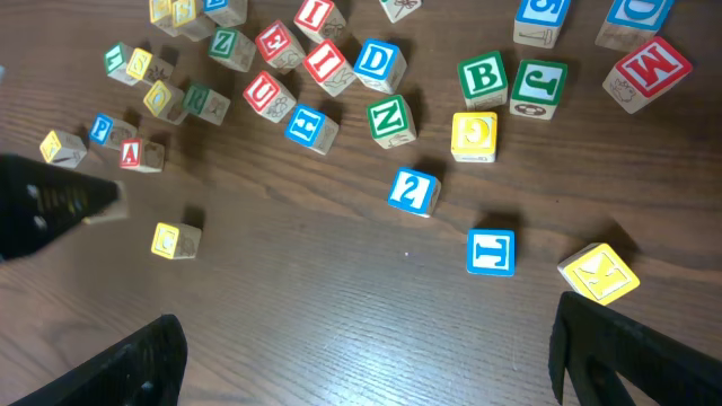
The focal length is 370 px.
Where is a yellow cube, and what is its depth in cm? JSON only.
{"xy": [595, 271], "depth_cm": 22.3}
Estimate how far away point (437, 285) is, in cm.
28.5
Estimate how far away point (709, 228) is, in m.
0.230
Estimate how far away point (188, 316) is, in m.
0.367
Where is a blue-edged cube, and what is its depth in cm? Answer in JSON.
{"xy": [490, 243], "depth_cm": 24.6}
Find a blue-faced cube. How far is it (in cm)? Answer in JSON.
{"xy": [379, 68], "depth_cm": 29.0}
